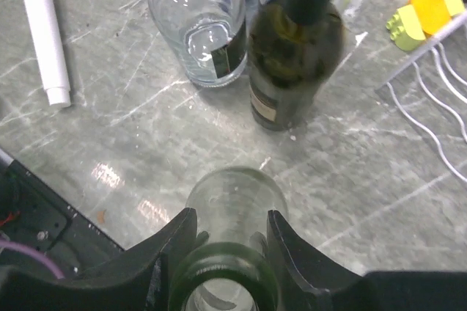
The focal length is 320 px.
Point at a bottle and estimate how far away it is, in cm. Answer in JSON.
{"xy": [296, 31], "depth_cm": 20.2}
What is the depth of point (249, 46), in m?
0.247
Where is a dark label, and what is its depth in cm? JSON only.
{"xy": [227, 56], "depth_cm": 34.0}
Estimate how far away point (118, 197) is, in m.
0.425
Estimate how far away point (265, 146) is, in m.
0.421
